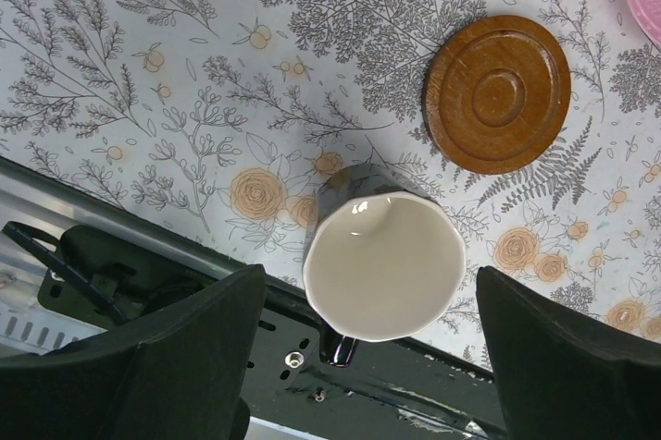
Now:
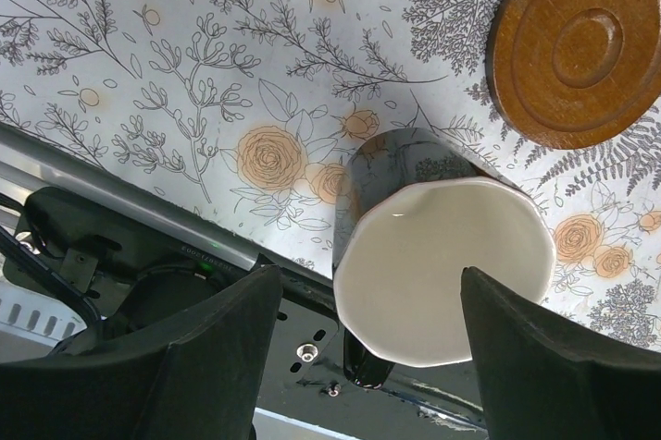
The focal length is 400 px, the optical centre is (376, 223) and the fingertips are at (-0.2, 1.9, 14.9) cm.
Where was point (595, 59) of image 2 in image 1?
[507, 104]
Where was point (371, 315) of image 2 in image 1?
[335, 304]
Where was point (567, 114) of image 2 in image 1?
[491, 147]
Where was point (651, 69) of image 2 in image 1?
[550, 110]
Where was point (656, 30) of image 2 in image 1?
[549, 82]
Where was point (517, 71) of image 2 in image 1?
[446, 116]
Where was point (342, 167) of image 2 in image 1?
[314, 198]
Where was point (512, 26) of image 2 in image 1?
[437, 84]
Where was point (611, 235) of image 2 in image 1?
[545, 244]
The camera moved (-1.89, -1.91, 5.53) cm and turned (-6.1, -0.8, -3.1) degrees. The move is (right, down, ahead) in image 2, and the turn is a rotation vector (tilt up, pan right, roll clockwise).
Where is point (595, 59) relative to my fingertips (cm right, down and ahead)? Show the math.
In image 1: (507, 104)
Lens distortion: small
Without the rotation = (507, 104) rotated by (6.1, 0.8, 3.1) degrees = (526, 63)
Parallax in x = 526 − 595 = -69 px
Pixels from centre = 526 − 376 = 150 px
Depth = (focal length × move right − pixels from centre × move ahead) / parallax = (400 × (-1.89) − 150 × 5.53) / (-69) = (-756 − 829.5) / (-69) = -1585.5 / (-69) = 23.0 cm
Right of the camera ≈ 12.8 cm
Down from the camera ≈ -9.6 cm
From the fingertips = (right, down, depth) − fingertips = (12.8, -9.6, 23.0) − (-0.2, 1.9, 14.9) = (13.0, -11.5, 8.1) cm
Would the fingertips close on that exact spot? no
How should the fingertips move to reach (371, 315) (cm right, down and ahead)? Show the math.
In image 1: (335, 304)
Lens distortion: small
Without the rotation = (335, 304) rotated by (6.1, 0.8, 3.1) degrees = (338, 258)
Parallax in y = 258 − 315 = -57 px
Pixels from centre = 258 − 223 = 35 px
Depth = (focal length × move down − pixels from centre × move ahead) / parallax = (400 × (-1.91) − 35 × 5.53) / (-57) = (-764 − 193.55) / (-57) = -957.55 / (-57) = 16.8 cm
Right of the camera = (x − centre x) × depth / focal length = (371 − 376) × 16.8 / 400 = -0.2 cm
Down from the camera = (y − centre y) × depth / focal length = (315 − 223) × 16.8 / 400 = 3.9 cm
From the fingertips = (right, down, depth) − fingertips = (-0.2, 3.9, 16.8) − (-0.2, 1.9, 14.9) = (0.0, 2.0, 1.9) cm
Would the fingertips close on that exact spot? no
